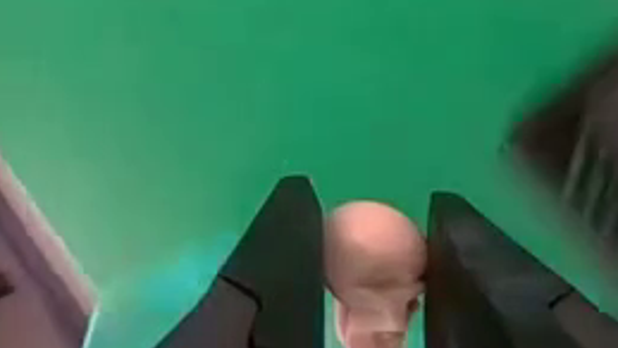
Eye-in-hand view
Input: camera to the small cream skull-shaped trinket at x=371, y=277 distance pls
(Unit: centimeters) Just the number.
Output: 10.4
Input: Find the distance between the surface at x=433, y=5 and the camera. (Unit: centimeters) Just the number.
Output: 23.3
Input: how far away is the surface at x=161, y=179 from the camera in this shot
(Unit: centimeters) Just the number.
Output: 27.3
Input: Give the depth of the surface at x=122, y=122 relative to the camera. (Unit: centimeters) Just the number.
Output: 27.2
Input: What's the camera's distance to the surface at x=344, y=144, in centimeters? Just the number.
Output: 25.1
